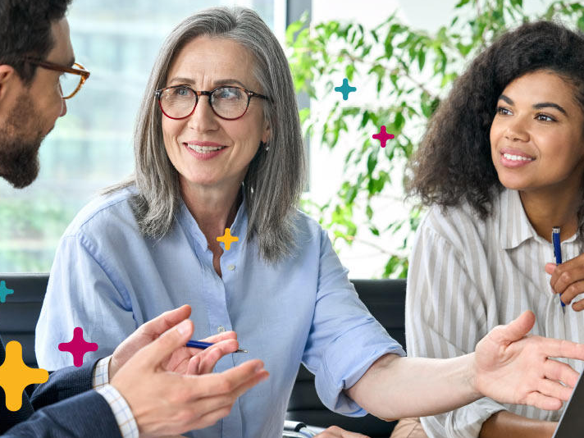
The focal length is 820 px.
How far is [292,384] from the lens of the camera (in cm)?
174

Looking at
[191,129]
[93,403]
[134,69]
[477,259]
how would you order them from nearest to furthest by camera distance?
[93,403] → [191,129] → [477,259] → [134,69]

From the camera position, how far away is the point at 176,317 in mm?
1241

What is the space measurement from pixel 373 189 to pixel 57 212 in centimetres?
140

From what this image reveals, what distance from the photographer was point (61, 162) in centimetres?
350

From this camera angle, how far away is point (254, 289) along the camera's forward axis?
169cm

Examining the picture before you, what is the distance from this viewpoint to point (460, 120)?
2141 mm

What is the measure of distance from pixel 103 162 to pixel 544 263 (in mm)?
2193

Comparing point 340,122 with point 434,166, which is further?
point 340,122

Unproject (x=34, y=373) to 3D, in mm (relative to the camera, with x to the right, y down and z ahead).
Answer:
(-432, 260, 1387)

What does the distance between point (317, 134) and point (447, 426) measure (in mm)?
1822

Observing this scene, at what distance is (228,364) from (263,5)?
97.2 inches

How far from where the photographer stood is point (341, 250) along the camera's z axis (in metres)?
3.63

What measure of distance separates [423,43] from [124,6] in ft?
4.42

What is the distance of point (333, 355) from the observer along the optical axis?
1.66 metres

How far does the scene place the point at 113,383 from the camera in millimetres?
999

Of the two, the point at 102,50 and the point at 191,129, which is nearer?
the point at 191,129

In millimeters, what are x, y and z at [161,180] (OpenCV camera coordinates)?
(-262, -77, 1664)

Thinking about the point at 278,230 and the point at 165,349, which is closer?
the point at 165,349

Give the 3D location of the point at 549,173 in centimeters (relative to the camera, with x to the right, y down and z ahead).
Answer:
(61, -11, 195)

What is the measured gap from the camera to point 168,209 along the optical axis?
64.3 inches

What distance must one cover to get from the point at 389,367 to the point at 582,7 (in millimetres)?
1903

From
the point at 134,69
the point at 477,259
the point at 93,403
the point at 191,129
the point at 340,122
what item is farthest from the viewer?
the point at 134,69
